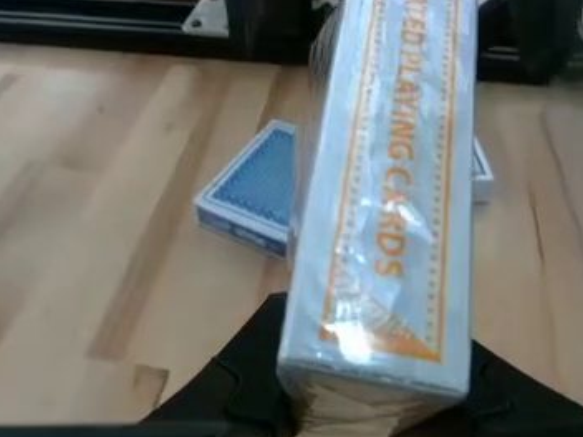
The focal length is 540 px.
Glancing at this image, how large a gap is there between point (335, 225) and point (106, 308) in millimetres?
232

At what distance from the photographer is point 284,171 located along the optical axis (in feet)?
1.05

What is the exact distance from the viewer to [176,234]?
1.015 ft

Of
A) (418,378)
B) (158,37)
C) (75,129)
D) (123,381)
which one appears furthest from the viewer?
(158,37)

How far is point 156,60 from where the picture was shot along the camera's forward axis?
1.460 feet

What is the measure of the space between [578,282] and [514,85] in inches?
7.48

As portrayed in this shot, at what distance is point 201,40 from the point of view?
434mm

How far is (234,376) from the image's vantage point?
0.226ft

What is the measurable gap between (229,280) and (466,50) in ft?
0.72

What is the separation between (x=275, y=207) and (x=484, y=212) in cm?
12.5

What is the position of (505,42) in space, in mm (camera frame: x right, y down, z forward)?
(166, -137, 416)

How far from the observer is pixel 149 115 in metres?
0.39

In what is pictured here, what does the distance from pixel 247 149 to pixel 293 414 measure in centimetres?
26.3

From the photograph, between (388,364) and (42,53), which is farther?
(42,53)

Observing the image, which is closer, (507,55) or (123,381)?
(123,381)

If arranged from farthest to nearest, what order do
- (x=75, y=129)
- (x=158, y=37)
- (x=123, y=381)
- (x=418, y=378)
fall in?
1. (x=158, y=37)
2. (x=75, y=129)
3. (x=123, y=381)
4. (x=418, y=378)

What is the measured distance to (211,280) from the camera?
286mm

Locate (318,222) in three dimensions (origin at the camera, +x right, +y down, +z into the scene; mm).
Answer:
(3, 1, 68)

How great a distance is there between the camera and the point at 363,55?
0.267 ft

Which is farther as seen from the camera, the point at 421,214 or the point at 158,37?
the point at 158,37

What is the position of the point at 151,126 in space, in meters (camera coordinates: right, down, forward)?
(-0.100, -0.066, 0.382)

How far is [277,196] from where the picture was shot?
0.31m

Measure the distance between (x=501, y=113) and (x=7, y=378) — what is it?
352mm
